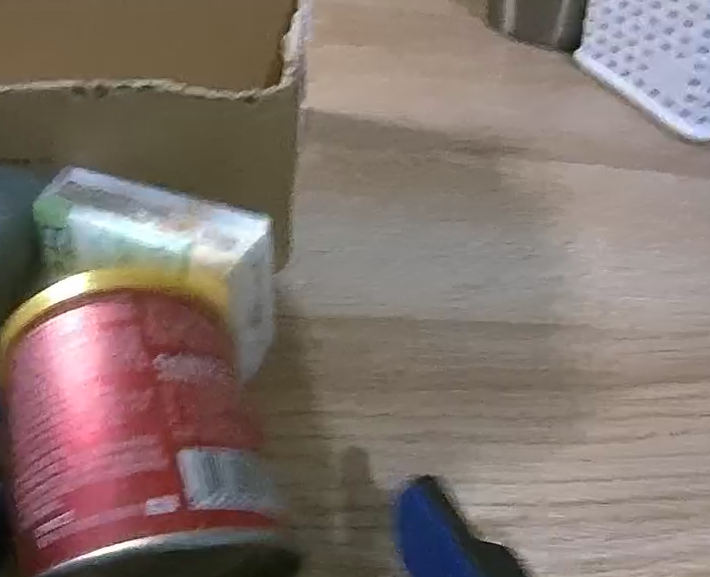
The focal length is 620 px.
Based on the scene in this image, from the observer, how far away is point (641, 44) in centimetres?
28.9

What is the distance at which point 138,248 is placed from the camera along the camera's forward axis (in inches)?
5.52

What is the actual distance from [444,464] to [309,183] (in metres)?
0.122

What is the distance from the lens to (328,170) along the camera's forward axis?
0.242 meters

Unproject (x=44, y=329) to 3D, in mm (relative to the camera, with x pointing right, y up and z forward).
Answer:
(-59, -8, 107)

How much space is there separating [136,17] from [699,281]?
0.260 metres

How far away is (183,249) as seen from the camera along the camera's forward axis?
139 mm

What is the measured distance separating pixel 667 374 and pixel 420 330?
0.086 m

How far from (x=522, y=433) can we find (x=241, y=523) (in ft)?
0.323

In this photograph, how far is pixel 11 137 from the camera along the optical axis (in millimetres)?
151

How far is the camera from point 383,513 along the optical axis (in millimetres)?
146

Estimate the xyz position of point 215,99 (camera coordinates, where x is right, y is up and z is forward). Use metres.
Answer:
(-0.034, 0.048, 0.148)

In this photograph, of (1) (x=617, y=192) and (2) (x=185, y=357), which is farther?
(1) (x=617, y=192)

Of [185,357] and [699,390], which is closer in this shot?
[185,357]

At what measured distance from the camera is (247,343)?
156mm

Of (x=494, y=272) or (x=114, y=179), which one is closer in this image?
(x=114, y=179)

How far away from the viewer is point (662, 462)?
0.532 feet
